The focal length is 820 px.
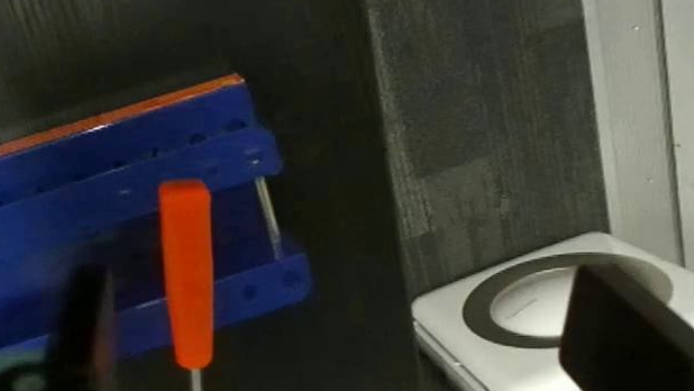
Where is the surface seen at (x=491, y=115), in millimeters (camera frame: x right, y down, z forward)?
(239, -134, 1490)

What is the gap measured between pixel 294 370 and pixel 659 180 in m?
1.261

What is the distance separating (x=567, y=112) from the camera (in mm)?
1531

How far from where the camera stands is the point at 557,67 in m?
1.504

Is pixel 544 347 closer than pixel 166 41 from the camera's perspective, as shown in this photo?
No

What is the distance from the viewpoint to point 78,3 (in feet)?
1.322

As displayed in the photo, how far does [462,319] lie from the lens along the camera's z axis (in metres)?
1.416

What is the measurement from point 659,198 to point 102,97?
4.497ft

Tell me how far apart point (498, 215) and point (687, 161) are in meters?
0.326

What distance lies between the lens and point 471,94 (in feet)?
4.824

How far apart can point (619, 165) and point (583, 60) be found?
0.204 meters

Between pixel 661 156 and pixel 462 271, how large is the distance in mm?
400

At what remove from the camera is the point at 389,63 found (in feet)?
4.636

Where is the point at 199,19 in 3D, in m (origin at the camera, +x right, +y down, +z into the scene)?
(-0.075, -0.089, 0.420)

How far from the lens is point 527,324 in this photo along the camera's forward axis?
1.356m

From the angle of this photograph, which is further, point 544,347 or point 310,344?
point 544,347

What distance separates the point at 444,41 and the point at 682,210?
55.0 cm

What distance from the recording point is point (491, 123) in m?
1.494

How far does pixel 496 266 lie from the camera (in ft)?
5.118

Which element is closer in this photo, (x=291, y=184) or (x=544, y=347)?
(x=291, y=184)

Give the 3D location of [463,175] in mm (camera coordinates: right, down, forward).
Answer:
(196, -32, 1501)
